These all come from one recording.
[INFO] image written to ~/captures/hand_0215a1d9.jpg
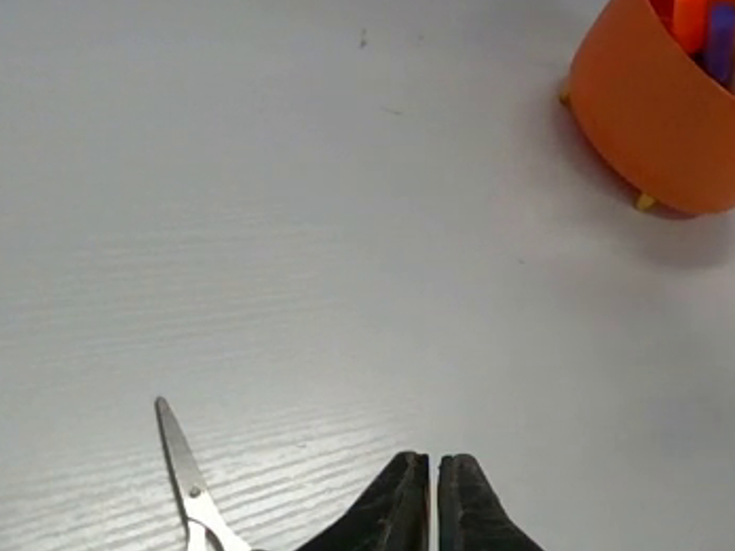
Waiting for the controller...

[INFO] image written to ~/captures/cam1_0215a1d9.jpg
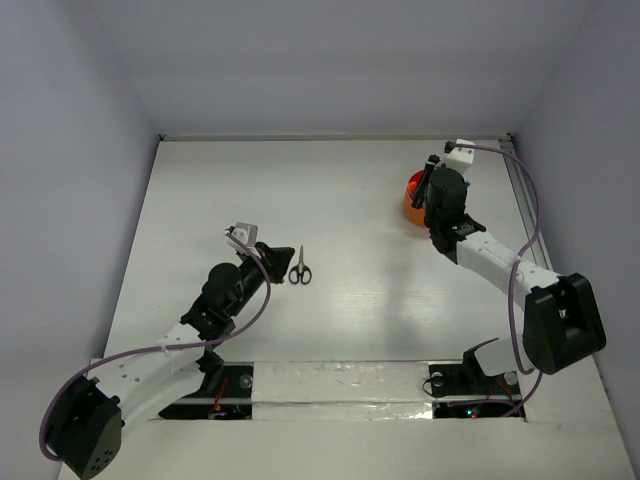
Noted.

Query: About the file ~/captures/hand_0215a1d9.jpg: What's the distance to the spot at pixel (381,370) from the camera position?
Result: roughly 0.350 m
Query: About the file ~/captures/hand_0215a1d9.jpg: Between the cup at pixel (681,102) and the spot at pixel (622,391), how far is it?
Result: roughly 0.160 m
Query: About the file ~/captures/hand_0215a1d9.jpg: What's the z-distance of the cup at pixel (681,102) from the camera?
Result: roughly 0.439 m
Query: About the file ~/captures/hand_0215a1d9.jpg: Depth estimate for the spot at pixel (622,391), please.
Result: roughly 0.401 m
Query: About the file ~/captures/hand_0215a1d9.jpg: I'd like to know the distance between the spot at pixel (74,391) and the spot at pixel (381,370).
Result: roughly 0.120 m
